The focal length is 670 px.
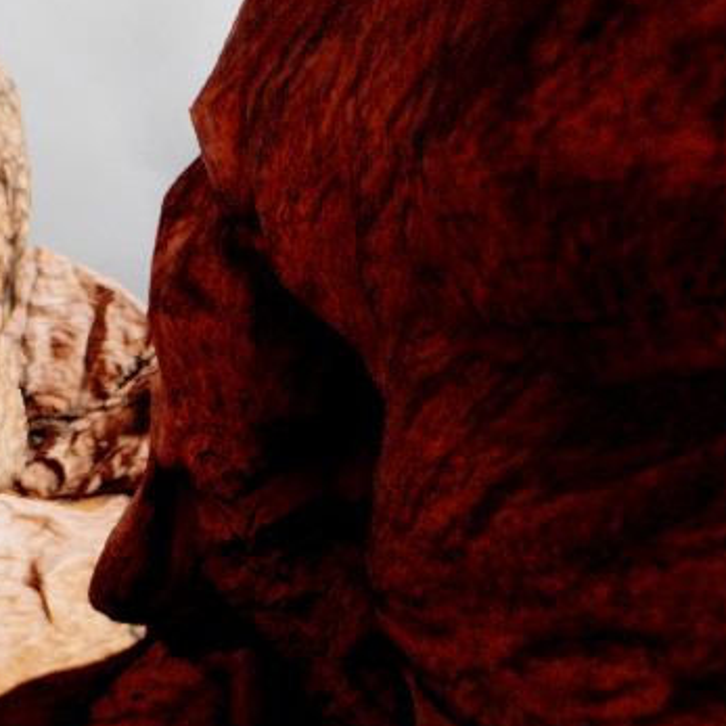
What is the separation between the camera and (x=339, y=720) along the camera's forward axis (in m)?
6.74

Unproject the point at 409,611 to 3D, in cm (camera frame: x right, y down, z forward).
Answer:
(23, 131, 338)

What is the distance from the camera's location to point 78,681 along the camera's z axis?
1746 cm

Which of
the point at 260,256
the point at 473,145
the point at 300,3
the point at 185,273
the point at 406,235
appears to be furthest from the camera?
the point at 185,273

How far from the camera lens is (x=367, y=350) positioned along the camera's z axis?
4.38 meters

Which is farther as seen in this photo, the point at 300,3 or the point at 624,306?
the point at 300,3

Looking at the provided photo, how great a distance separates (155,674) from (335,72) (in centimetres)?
1848

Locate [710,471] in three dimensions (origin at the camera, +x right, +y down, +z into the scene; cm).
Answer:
(111, 37, 227)

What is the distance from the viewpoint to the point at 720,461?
223 centimetres

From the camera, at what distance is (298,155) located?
400 cm

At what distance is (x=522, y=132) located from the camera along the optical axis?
7.60ft

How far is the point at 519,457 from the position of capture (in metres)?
2.67

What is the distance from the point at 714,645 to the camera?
2163 millimetres

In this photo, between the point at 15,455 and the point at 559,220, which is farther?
the point at 15,455

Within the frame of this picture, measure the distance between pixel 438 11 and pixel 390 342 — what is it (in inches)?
63.0

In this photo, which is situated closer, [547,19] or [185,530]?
[547,19]

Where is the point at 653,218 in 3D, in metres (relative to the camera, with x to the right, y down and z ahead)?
(0.83, -0.40, 2.13)

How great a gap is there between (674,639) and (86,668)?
1978 cm

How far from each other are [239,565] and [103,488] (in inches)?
663

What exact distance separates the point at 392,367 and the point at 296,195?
114 cm

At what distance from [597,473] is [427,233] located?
119 centimetres

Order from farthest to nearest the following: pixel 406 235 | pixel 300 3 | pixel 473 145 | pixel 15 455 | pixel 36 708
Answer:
1. pixel 15 455
2. pixel 36 708
3. pixel 300 3
4. pixel 406 235
5. pixel 473 145

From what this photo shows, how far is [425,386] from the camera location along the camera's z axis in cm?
324
